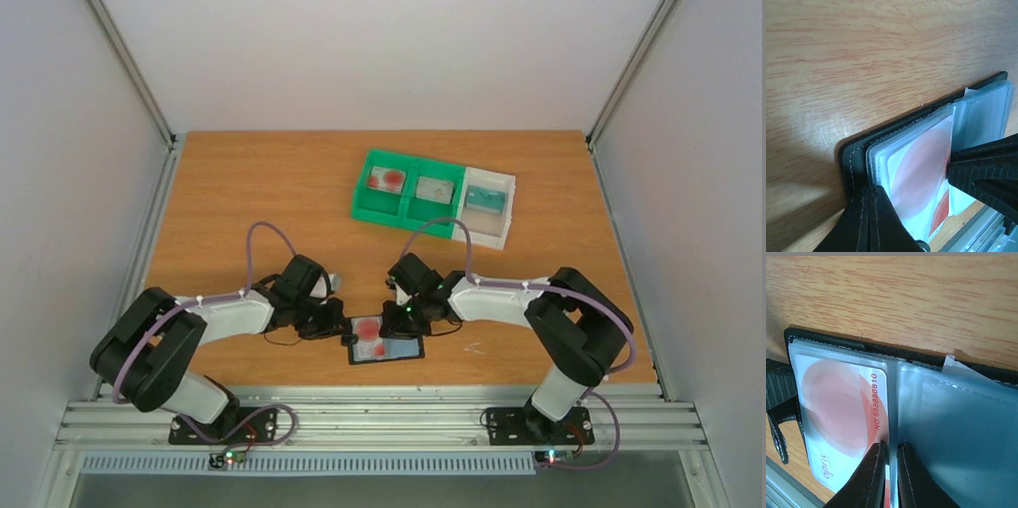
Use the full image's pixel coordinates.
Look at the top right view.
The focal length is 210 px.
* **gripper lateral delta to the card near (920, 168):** right 2.7 centimeters
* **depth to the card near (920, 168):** 11.0 centimeters
